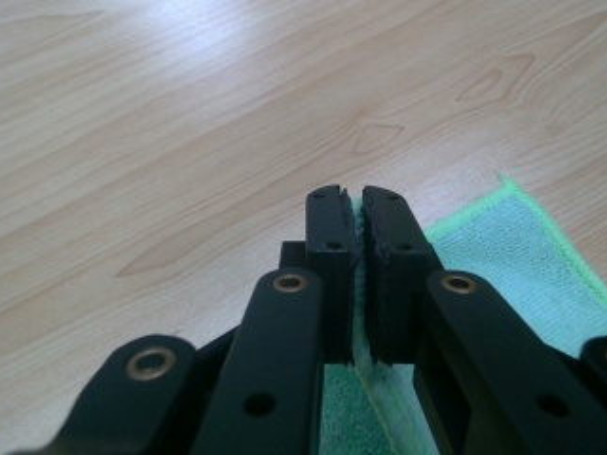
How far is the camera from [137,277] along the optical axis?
0.610ft

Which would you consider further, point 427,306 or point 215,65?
point 215,65

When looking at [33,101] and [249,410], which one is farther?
[33,101]

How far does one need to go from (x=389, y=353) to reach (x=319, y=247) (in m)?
0.03

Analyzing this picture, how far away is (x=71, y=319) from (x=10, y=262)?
0.04m

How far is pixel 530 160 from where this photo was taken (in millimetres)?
207

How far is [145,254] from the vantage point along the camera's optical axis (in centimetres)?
19.0

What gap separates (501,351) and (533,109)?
207mm

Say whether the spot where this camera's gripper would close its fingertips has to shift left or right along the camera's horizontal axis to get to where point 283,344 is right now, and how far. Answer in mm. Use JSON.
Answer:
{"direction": "left", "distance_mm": 19}

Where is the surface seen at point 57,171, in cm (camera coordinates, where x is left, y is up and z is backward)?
(12.2, 2.8, -21.0)

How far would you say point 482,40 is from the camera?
24.3 cm

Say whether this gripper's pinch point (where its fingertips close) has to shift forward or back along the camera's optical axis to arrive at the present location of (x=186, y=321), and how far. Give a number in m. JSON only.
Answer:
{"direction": "forward", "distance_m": 0.066}

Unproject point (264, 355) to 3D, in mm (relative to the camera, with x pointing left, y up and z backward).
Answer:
(6, -19, -61)

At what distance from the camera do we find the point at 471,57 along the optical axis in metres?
0.24

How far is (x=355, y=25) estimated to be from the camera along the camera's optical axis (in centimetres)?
24.9

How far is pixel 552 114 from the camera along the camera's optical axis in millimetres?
219

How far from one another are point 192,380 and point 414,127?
188mm

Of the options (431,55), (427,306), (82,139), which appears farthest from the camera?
(431,55)

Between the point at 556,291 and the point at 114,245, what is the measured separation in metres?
0.20

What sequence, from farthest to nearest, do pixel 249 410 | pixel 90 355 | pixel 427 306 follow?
pixel 90 355 → pixel 427 306 → pixel 249 410

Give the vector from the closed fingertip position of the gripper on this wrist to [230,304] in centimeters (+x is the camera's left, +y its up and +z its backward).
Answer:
(4.7, -3.1, -6.9)

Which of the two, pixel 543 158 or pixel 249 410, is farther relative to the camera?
pixel 543 158

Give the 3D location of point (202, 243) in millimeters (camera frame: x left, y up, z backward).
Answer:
(46, -7, -192)

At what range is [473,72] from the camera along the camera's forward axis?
0.761 ft

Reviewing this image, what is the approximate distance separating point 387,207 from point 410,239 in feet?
0.06

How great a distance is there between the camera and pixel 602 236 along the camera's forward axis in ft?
0.62

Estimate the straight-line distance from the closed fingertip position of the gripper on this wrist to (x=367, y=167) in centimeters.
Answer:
10.3
